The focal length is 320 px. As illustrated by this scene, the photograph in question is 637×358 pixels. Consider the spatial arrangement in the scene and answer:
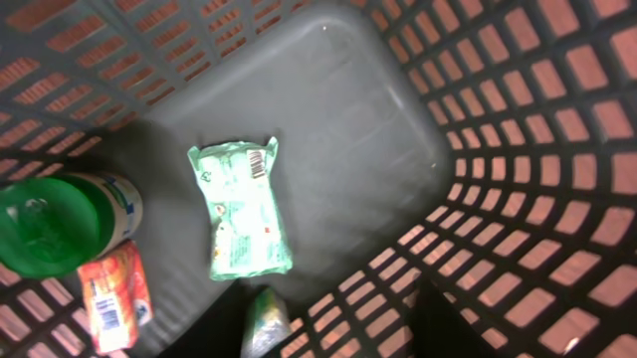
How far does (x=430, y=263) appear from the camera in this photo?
26.3 cm

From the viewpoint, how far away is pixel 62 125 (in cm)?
21.5

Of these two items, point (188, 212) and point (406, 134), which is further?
point (406, 134)

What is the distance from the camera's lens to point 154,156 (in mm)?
288

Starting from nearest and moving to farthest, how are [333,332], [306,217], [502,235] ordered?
[502,235]
[333,332]
[306,217]

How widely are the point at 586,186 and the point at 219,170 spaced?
26.7cm

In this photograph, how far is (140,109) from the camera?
0.27m

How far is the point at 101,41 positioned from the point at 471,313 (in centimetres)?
26.7

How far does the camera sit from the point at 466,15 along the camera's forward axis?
21.1 cm

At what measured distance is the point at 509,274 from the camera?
207mm

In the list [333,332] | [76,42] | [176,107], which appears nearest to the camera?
[76,42]

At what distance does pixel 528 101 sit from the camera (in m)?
0.21

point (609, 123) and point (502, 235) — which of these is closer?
point (609, 123)

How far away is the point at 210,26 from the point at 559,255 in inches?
10.81

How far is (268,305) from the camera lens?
0.28 metres

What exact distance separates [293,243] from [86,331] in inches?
7.23

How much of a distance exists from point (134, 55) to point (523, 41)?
23.7cm

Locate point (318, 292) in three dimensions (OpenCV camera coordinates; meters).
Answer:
(0.000, 0.112, 0.319)

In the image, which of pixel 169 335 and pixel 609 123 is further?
pixel 169 335

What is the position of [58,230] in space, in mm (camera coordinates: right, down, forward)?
(-167, 32, 204)

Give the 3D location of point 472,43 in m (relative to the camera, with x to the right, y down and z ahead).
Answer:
(0.106, -0.095, 0.222)

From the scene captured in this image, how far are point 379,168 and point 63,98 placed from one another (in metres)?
0.26

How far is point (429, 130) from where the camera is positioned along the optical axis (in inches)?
12.79
